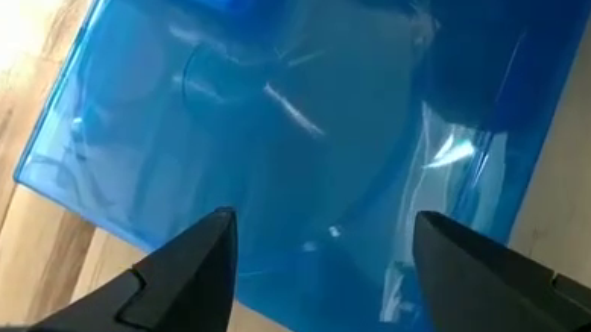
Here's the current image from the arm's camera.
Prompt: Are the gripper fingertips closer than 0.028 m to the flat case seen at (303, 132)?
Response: no

